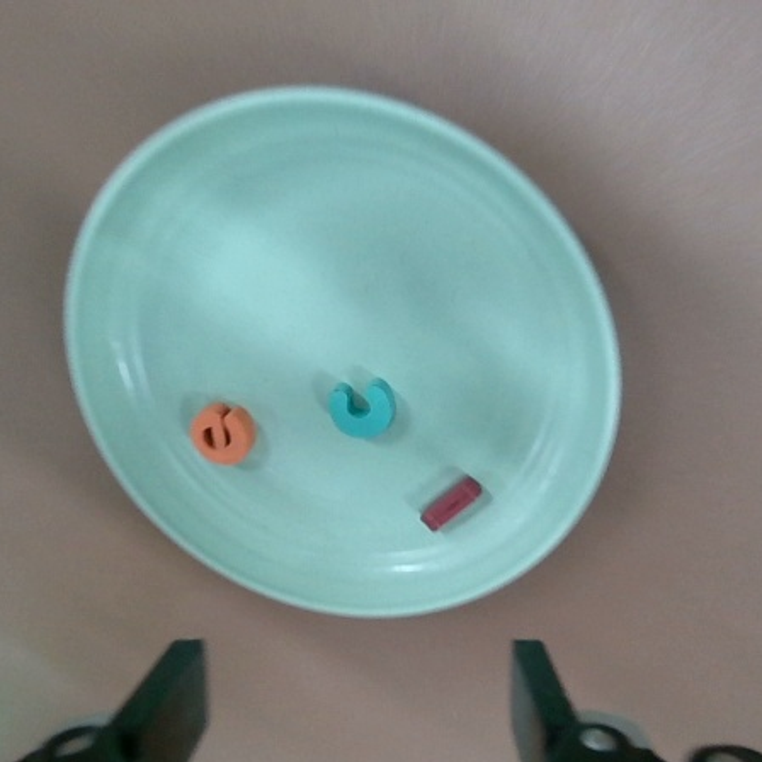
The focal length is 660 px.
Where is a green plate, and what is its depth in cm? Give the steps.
Location: (531, 272)
Endpoints: (84, 223), (599, 481)
Size in pixels = √((599 - 84)² + (481 - 223)²) = 576 px
Actual size ≈ 19.4 cm
Distance from the camera = focal length · actual size / size in pixels = 660 · 19.4 / 576 = 22.2 cm
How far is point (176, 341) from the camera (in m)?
0.253
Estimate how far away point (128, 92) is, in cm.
22.2
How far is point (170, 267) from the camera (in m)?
0.236
